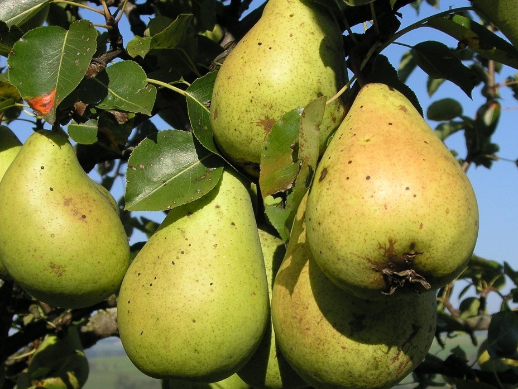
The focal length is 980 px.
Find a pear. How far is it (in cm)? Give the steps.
Pixel: (390, 203)
Opposite edges: (374, 84), (401, 291)
Size in pixels = sqrt((401 - 374)^2 + (291 - 84)^2) = 209 px
Physical size: about 9.1 cm
Depth = focal length * physical size / size in pixels = 980 * 9.1 / 209 = 42.7 cm
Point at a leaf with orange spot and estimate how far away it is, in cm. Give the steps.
Pixel: (51, 64)
Opposite edges: (25, 100), (86, 20)
Size in pixels = sqrt((86 - 25)^2 + (100 - 20)^2) = 101 px
Physical size: about 5.0 cm
Depth = focal length * physical size / size in pixels = 980 * 5.0 / 101 = 48.5 cm
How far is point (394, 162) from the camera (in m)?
0.43
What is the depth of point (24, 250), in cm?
49.1
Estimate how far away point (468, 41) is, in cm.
47.6
